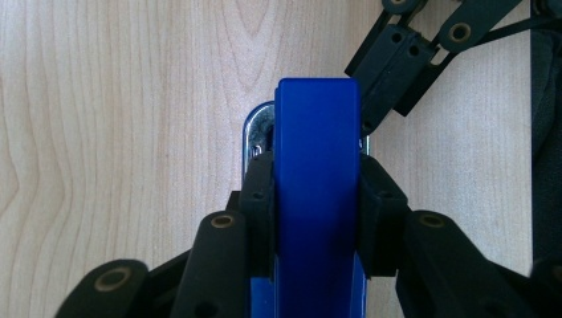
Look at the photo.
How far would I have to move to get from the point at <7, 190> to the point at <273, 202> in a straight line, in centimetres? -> 15.5
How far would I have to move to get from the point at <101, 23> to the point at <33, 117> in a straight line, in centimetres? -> 5.9
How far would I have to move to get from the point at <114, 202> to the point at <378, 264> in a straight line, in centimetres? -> 12.9
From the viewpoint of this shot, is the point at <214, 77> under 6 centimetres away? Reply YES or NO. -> NO
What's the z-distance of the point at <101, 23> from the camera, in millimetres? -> 147
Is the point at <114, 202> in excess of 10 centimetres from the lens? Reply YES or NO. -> YES
